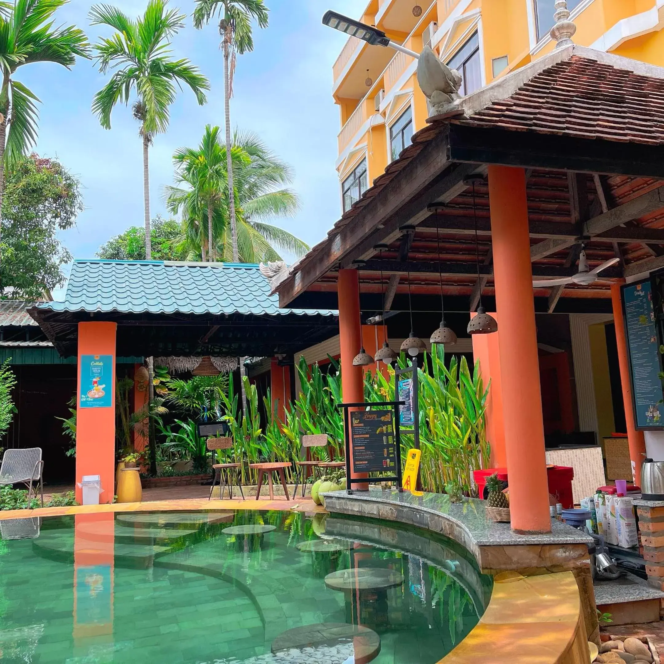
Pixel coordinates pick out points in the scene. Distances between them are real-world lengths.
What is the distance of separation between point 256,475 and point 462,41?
879cm

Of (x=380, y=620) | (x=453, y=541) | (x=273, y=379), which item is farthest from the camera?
(x=273, y=379)

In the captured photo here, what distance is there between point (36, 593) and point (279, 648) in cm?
228

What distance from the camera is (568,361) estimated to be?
11.8 m

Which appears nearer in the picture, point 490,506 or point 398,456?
point 490,506

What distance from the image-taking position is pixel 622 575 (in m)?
4.14

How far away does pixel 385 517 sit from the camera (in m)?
6.52

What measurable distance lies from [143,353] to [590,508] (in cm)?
986

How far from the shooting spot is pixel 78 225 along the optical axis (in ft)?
77.5

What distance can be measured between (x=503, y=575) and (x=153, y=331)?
9.48m

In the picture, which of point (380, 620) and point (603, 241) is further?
point (603, 241)

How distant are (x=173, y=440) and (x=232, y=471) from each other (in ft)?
15.8

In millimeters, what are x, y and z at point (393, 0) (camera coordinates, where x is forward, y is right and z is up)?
(15242, 1433, 7755)

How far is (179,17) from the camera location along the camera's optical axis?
19.5 m

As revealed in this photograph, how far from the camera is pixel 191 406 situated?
14.9 metres

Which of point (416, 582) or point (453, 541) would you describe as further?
point (453, 541)

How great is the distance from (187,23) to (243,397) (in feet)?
43.6

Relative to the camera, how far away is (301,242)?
1166 inches

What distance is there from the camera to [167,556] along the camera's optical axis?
18.2 feet

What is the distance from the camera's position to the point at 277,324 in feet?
36.6

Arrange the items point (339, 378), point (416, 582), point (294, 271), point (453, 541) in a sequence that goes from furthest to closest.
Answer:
point (339, 378) > point (294, 271) > point (453, 541) > point (416, 582)

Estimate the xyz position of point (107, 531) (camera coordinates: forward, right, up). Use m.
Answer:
(7.08, -2.44, -2.17)

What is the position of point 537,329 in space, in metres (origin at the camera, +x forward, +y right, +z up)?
(11.91, 3.76, 0.05)
